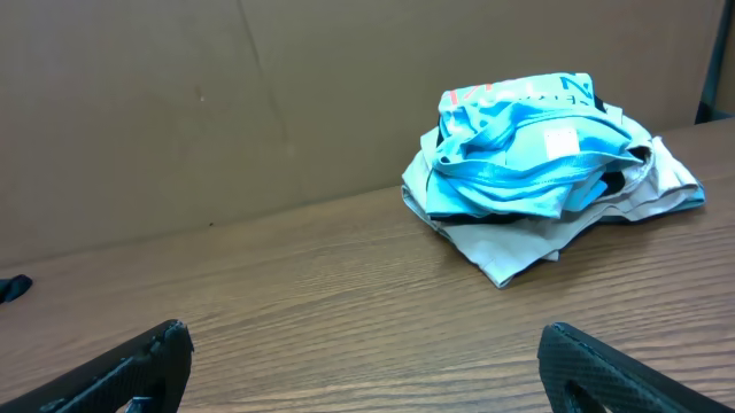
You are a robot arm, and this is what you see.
Ignoring sideways offset, the white tag at pixel (559, 138) is ahead of the fingertips along the tool axis by twenty-five centimetres.
Ignoring sideways offset, the blue fabric at pixel (498, 176) is ahead of the fingertips along the tool axis by twenty-five centimetres.
The lateral offset of the blue fabric at pixel (498, 176) from the gripper fingertips is twelve centimetres to the right.
Seen from the wrist camera, the white tag at pixel (559, 138) is offset from the fingertips by seventeen centimetres to the right.
